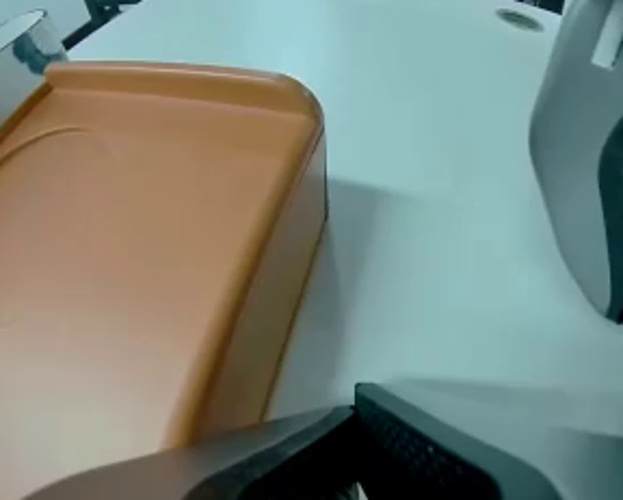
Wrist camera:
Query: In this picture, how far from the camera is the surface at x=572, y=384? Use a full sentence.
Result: From the lens, the surface at x=572, y=384 is about 11.7 centimeters away.
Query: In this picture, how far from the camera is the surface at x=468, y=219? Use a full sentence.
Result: From the lens, the surface at x=468, y=219 is about 16.4 centimeters away.
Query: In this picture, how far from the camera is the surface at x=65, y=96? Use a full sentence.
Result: From the lens, the surface at x=65, y=96 is about 13.3 centimeters away.
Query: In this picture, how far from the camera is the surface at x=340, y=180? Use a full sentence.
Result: From the lens, the surface at x=340, y=180 is about 18.0 centimeters away.
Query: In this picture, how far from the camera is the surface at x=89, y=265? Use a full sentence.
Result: From the lens, the surface at x=89, y=265 is about 9.0 centimeters away.
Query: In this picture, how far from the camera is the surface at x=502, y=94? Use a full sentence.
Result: From the lens, the surface at x=502, y=94 is about 22.7 centimeters away.
